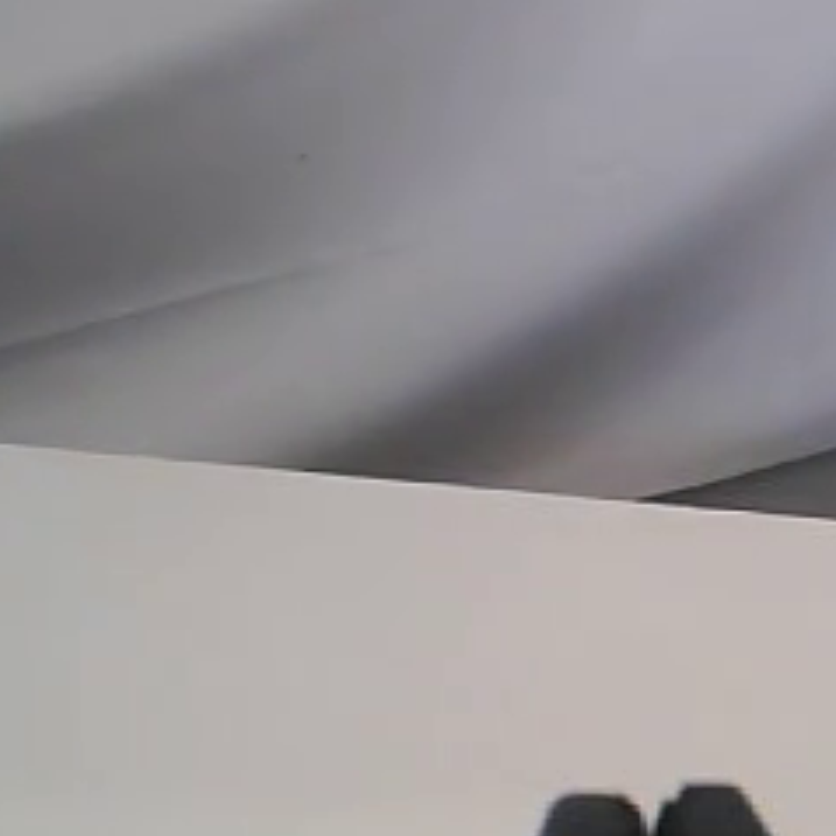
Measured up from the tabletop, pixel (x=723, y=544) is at 0 mm.
